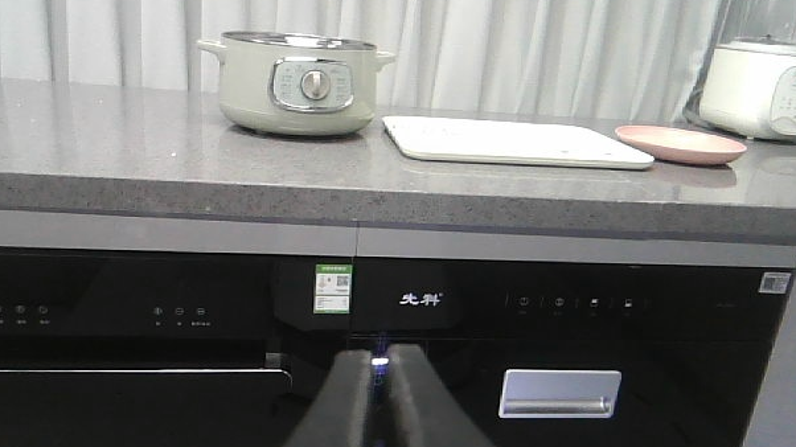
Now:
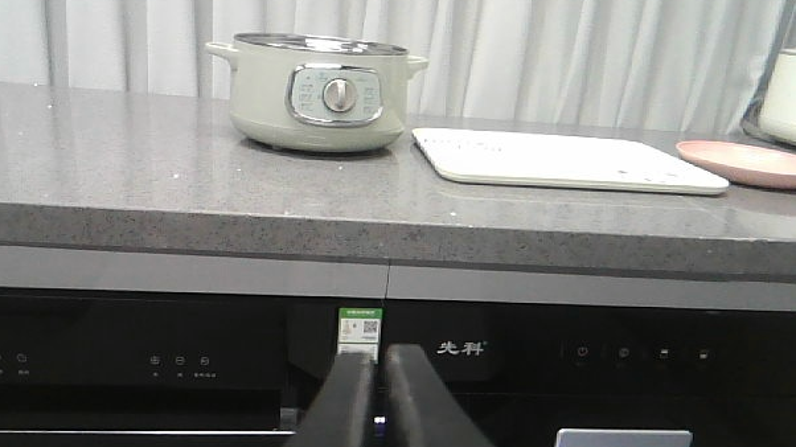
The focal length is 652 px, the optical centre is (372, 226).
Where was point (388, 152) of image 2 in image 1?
[359, 136]
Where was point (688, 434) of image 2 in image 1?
[618, 373]
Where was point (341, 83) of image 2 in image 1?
[317, 74]
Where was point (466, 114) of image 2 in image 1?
[434, 105]
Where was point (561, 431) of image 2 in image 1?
[507, 372]
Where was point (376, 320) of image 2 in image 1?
[347, 275]
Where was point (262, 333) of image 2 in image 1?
[250, 287]
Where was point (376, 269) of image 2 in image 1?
[347, 230]
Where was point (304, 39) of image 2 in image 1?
[284, 36]
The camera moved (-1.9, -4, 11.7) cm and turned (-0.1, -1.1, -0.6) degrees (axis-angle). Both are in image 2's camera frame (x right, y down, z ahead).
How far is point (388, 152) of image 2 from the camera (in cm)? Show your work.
Same point in image 1: (359, 136)
Lens distortion: small
With the camera's turn undone = (359, 136) rotated by (0.1, 1.1, 0.6) degrees = (372, 135)
Parallax in y = 135 − 152 = -17 px
Pixels from centre = 135 − 226 = -91 px
Depth = (focal length × move down − pixels from centre × move ahead) / parallax = (652 × (-4) − (-91) × 11.7) / (-17) = (-2608 − (-1064.7)) / (-17) = -1543.3 / (-17) = 90.8 cm
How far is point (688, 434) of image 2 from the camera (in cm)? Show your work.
Same point in image 1: (618, 373)
Lens distortion: small
With the camera's turn undone = (618, 373) rotated by (0.1, 1.1, 0.6) degrees = (631, 376)
Parallax in y = 376 − 434 = -58 px
Pixels from centre = 376 − 226 = 150 px
Depth = (focal length × move down − pixels from centre × move ahead) / parallax = (652 × (-4) − 150 × 11.7) / (-58) = (-2608 − 1755) / (-58) = -4363 / (-58) = 75.2 cm
